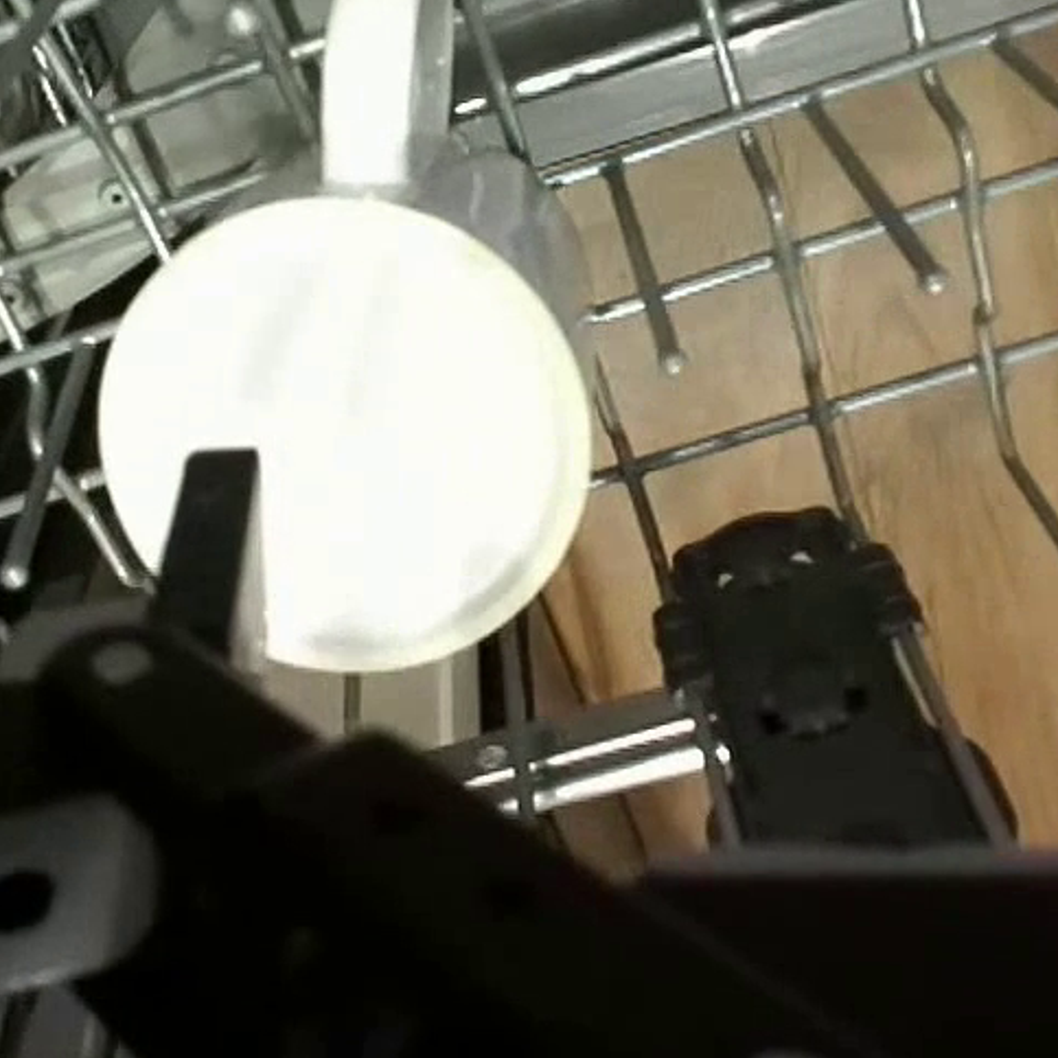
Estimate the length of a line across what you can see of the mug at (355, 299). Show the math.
True size ≈ 6.9 cm
Edge pixels: (222, 217), (593, 446)
Size in the image = √((593 - 222)² + (446 - 217)²) = 436 px
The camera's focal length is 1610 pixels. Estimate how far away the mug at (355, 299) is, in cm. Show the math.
Distance = focal length × true size / size in the image = 1610 × 6.9 / 436 = 25.5 cm
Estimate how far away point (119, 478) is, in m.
0.261
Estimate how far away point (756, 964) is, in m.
0.081
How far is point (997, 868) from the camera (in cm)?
9.8
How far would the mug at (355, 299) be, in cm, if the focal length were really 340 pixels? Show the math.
Distance = focal length × true size / size in the image = 340 × 6.9 / 436 = 5.4 cm
